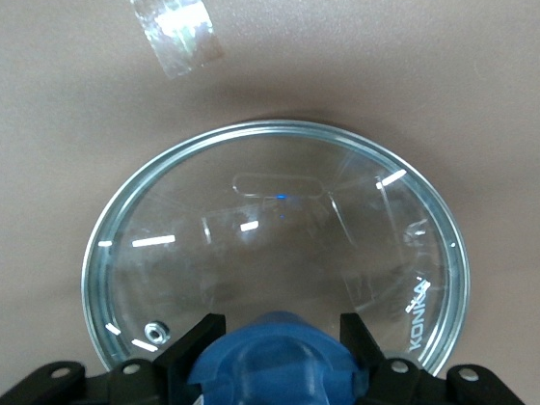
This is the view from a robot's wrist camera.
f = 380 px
> What planar move lines the claw up with the round lid at column 256, row 218, no forward motion?
0.011 m left, 0.048 m up
